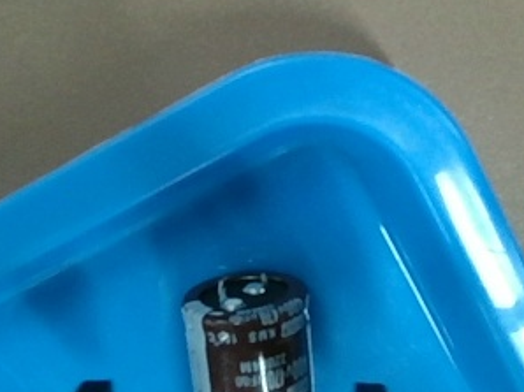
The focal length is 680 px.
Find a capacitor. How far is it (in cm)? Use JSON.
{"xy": [243, 319], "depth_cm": 15.1}
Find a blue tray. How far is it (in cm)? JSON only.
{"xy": [313, 166], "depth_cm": 17.0}
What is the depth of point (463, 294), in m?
0.155
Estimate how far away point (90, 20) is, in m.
0.166
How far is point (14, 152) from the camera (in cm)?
17.3
